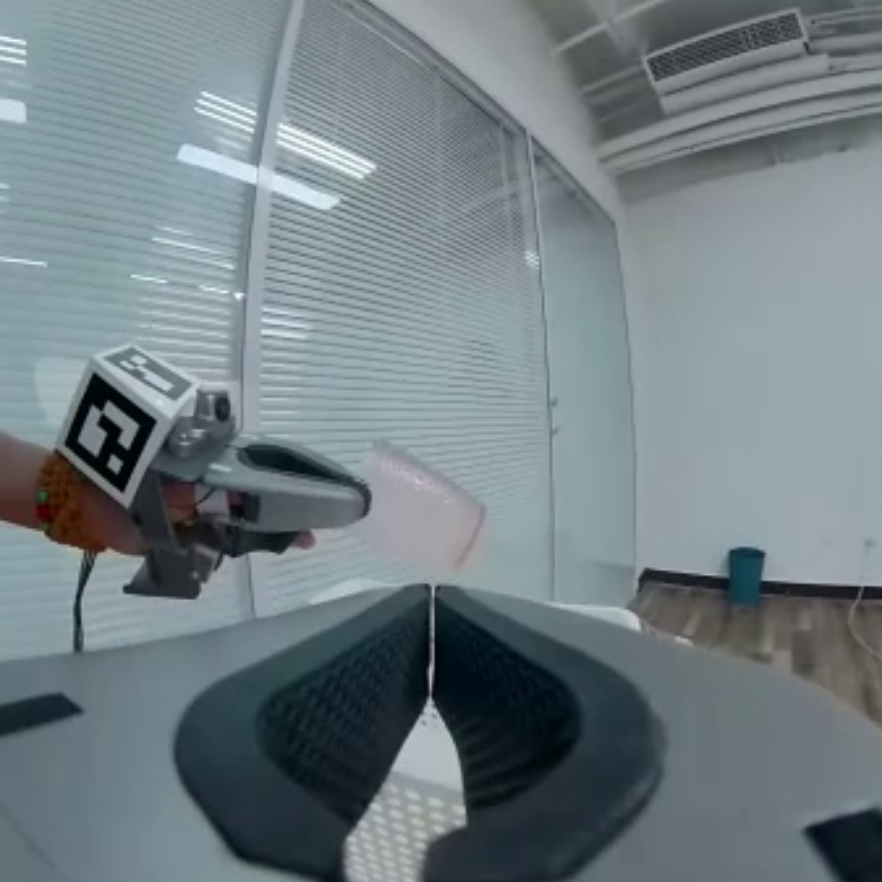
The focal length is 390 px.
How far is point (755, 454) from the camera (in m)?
1.906
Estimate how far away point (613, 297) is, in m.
2.098
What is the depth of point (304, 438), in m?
0.736
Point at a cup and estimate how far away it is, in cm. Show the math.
Location: (430, 509)
Edges: (369, 487), (472, 549)
Span in pixels = sqrt((472 - 369)^2 + (549 - 487)^2) = 120 px
Real span ≈ 8.6 cm
Distance = focal length * real span / span in pixels = 390 * 8.6 / 120 = 27.9 cm
